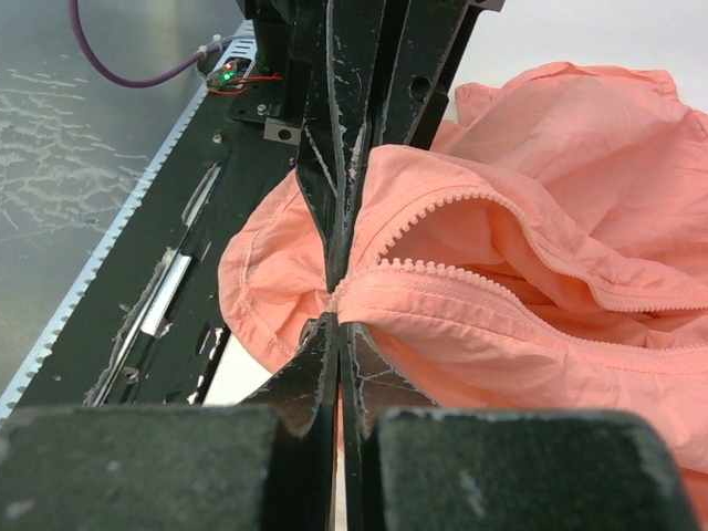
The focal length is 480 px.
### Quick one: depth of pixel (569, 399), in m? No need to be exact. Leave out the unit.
0.17

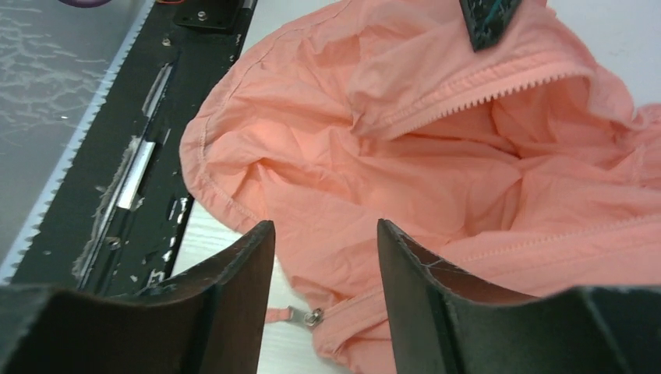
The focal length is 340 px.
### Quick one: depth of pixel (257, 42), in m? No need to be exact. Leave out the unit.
0.39

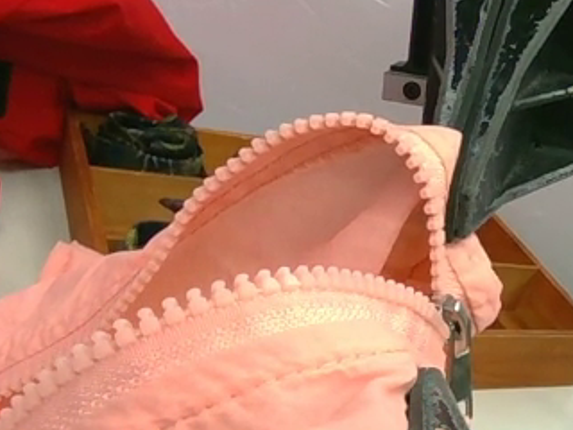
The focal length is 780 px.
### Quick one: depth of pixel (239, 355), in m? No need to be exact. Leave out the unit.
0.11

